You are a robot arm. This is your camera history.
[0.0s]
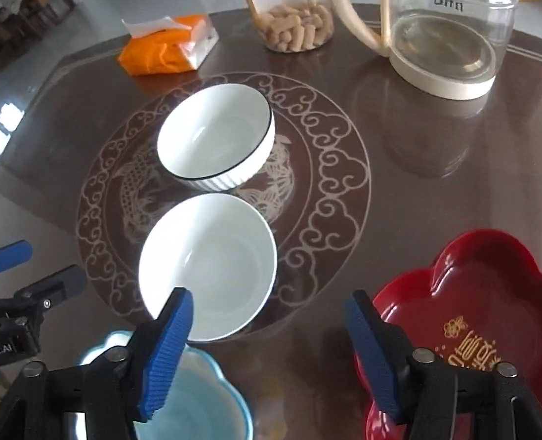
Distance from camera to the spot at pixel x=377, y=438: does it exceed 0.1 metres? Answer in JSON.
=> {"estimate": true}
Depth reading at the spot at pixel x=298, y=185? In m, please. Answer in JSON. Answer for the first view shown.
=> {"estimate_m": 0.285}
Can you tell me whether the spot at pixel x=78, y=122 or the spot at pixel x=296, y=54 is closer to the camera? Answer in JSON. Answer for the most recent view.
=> {"estimate": "spot at pixel x=296, y=54"}
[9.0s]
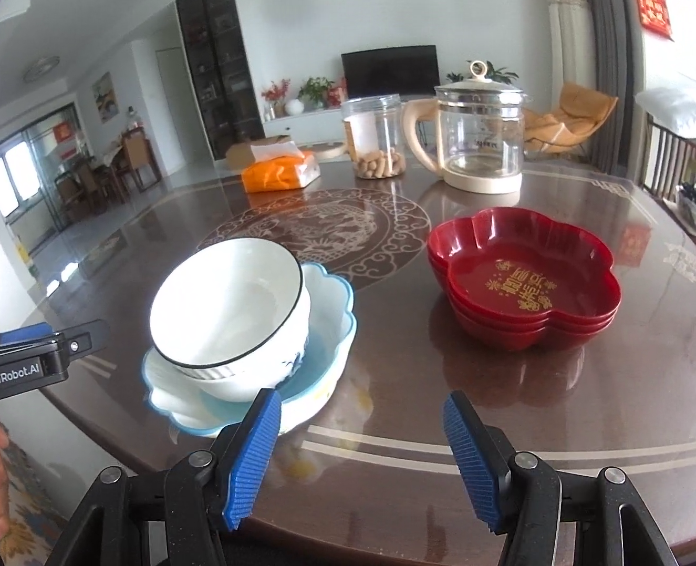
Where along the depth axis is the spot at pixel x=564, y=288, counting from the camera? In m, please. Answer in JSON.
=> {"estimate_m": 0.249}
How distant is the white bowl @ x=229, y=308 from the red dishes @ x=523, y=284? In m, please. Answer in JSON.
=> {"estimate_m": 0.251}
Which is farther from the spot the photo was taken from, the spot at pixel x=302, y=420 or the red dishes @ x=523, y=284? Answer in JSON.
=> {"estimate": "red dishes @ x=523, y=284"}
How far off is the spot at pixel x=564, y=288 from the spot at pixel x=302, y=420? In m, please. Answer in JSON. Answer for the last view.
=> {"estimate_m": 0.251}
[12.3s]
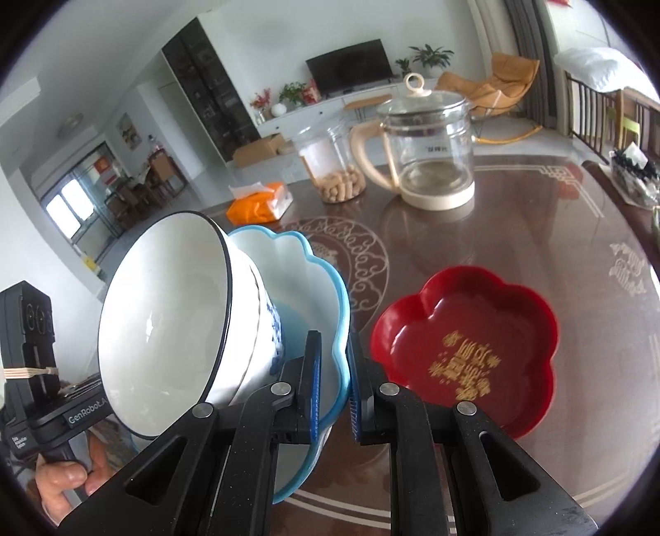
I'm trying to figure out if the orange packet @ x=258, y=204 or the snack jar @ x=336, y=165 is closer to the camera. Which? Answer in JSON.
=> {"estimate": "snack jar"}
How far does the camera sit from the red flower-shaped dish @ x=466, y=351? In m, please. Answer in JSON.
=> {"estimate_m": 0.210}
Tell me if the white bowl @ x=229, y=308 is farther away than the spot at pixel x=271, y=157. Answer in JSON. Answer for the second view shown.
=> {"estimate": false}
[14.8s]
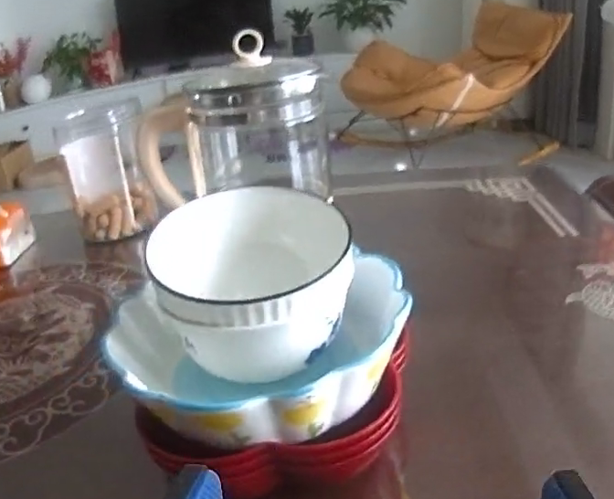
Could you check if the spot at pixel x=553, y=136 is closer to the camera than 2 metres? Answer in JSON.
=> {"estimate": false}
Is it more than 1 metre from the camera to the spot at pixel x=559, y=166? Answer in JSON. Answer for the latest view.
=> {"estimate": true}
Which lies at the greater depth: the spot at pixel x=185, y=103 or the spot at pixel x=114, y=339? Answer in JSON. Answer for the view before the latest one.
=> {"estimate": "spot at pixel x=185, y=103"}
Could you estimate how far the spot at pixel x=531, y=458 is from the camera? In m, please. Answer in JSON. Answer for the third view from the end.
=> {"estimate_m": 0.066}
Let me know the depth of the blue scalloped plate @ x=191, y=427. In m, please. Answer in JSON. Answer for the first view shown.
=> {"estimate_m": 0.211}
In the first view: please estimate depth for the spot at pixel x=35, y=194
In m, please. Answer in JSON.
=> {"estimate_m": 0.402}
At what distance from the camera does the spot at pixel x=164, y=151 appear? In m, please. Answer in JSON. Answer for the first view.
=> {"estimate_m": 0.269}
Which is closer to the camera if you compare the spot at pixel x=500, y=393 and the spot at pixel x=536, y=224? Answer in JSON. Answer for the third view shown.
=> {"estimate": "spot at pixel x=500, y=393"}
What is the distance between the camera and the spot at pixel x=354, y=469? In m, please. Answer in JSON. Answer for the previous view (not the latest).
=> {"estimate_m": 0.190}
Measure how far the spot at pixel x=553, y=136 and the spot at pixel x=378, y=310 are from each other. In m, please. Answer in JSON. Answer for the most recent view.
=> {"estimate_m": 2.544}
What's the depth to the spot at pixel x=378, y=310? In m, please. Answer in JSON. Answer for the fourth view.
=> {"estimate_m": 0.306}
